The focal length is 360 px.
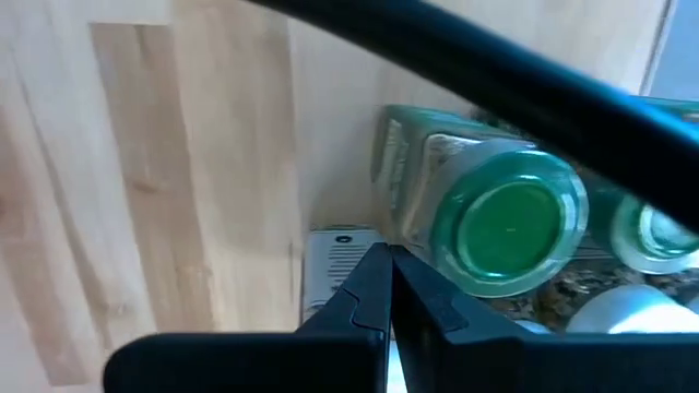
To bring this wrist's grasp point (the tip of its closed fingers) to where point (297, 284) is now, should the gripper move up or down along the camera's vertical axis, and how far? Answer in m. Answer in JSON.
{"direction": "down", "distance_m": 0.049}

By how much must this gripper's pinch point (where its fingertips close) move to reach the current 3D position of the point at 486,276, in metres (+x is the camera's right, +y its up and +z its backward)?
(0.032, -0.007, -0.004)

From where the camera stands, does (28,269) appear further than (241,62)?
Yes

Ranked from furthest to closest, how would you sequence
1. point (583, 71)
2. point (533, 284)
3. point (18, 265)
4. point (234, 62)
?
point (18, 265)
point (234, 62)
point (583, 71)
point (533, 284)

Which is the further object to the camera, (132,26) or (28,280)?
(28,280)

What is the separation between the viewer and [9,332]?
0.853ft

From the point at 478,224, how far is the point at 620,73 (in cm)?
15.8

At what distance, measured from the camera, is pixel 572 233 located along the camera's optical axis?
11.2cm

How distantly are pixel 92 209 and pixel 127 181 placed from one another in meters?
0.032

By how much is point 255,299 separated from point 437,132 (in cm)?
20.8

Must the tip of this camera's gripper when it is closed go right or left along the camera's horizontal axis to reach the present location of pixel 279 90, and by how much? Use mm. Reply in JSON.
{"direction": "left", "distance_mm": 59}

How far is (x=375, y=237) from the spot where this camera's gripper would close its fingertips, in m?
0.084

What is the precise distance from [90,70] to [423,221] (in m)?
0.216

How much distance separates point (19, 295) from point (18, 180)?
90 mm

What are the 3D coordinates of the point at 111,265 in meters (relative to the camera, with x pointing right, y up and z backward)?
(-0.175, -0.049, -0.251)

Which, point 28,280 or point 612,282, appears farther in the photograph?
point 28,280

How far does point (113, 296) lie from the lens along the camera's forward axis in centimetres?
26.0

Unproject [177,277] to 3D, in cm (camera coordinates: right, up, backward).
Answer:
(-13.2, -5.9, -26.0)

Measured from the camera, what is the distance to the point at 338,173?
19.5 centimetres

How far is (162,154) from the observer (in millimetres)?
227

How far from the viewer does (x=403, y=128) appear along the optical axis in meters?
0.157

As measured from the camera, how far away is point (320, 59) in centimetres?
17.4

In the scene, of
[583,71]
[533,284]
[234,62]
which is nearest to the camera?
[533,284]

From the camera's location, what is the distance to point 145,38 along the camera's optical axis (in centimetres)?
20.2

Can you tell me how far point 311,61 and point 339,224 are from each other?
0.090 metres

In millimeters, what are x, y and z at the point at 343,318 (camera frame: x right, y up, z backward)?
(-2, -21, -62)

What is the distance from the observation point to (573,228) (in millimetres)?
111
